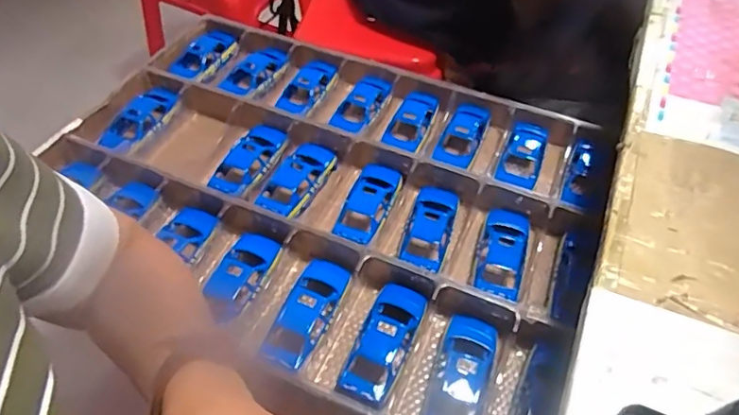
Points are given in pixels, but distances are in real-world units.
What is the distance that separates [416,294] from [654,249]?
23.9cm

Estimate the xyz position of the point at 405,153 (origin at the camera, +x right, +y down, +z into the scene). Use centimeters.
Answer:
(4.3, -6.4, 65.5)

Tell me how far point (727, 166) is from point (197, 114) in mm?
613

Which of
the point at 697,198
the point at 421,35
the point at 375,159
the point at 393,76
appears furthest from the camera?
the point at 421,35

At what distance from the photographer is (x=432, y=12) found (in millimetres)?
999

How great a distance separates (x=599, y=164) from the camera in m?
0.67

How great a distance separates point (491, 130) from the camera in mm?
743

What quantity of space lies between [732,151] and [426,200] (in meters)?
0.30

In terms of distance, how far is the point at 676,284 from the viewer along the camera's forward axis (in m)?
0.38

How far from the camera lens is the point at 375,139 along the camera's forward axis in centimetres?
66.2

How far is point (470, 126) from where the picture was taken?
0.72m

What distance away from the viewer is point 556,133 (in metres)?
0.71

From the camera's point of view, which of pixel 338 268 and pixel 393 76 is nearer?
pixel 338 268

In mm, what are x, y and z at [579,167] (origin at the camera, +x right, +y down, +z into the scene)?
(260, -49, 683)

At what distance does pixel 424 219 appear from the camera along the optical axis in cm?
59.8

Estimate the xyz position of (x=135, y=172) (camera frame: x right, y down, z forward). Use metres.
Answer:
(-0.269, -0.040, 0.633)

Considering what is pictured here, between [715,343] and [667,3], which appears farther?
[667,3]

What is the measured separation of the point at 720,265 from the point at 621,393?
0.14 m

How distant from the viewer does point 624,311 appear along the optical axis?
368mm

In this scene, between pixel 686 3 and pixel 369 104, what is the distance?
0.39m

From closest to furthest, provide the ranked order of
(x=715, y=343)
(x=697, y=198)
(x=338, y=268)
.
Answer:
(x=715, y=343) < (x=697, y=198) < (x=338, y=268)

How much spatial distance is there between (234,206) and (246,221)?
0.071 feet

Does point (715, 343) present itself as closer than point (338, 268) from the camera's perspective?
Yes
